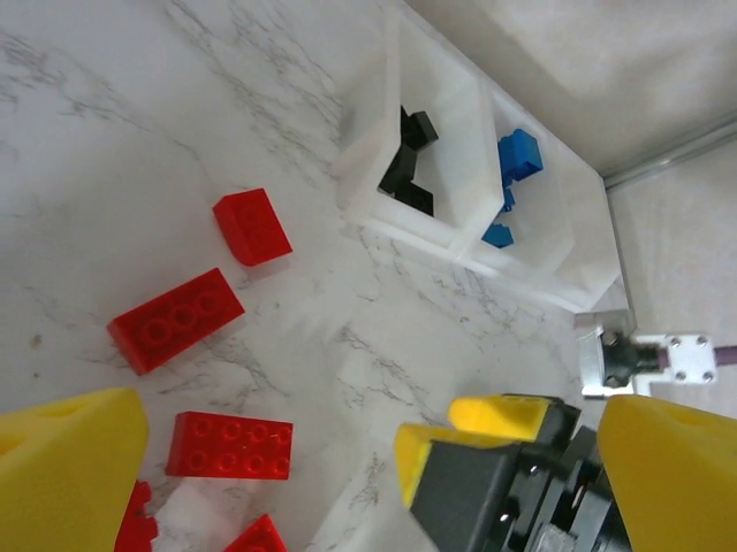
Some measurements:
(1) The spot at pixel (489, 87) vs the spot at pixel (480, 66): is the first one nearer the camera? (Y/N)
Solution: Y
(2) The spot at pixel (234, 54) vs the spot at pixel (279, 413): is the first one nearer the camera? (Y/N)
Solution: N
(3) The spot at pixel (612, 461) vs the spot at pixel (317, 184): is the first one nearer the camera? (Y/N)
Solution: Y
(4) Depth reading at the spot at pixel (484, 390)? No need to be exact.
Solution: About 42 centimeters from the camera.
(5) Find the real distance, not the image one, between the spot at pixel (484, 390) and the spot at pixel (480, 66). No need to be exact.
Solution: Roughly 48 centimeters.
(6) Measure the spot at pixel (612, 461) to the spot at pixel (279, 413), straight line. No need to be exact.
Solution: Somewhere around 22 centimeters.
